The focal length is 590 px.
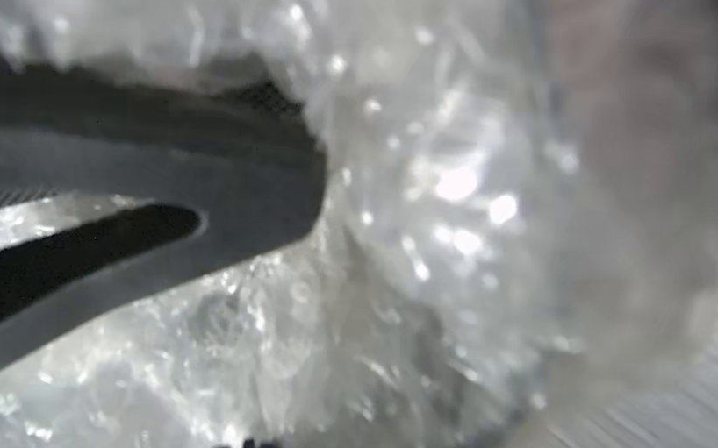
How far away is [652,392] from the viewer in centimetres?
12.2

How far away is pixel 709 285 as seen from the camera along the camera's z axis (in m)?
0.099

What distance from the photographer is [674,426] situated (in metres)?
0.123

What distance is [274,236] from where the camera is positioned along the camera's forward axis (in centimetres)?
8.9

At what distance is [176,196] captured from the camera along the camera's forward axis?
0.246 ft
